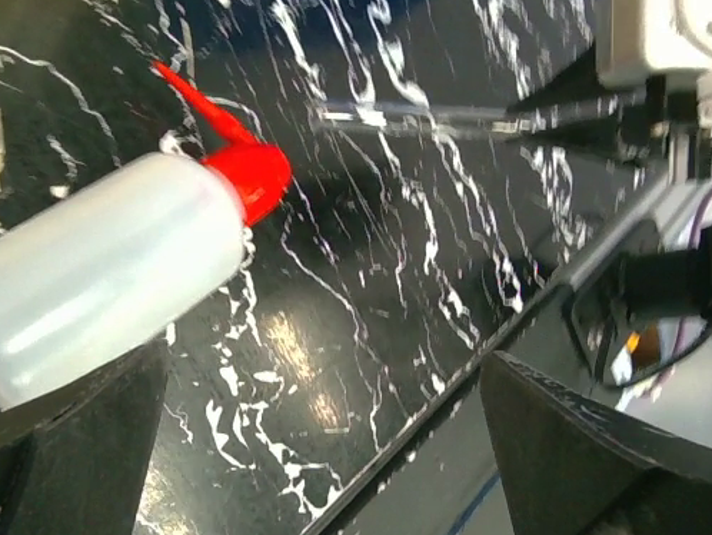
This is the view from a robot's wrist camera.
For this image, is pixel (x=498, y=186) less than 580 millimetres away from the camera? Yes
Which one is less deep in the scene, pixel (x=508, y=455) or pixel (x=319, y=311)? Pixel (x=508, y=455) is nearer the lens.
What is the distance between the camera and pixel (x=156, y=404)? A rough figure will do. 137 millimetres from the camera.
What's the depth of pixel (x=648, y=364) in this frame? A rough figure will do. About 522 millimetres.
What is the distance between the camera and pixel (x=711, y=321)? A rough figure will do. Close to 432 millimetres.
What's the camera depth reading for pixel (x=383, y=233)? A rough figure will do. I'd estimate 339 millimetres.
how far between pixel (x=648, y=364) and pixel (x=508, y=455)
A rough figure will do. Estimated: 461 millimetres.
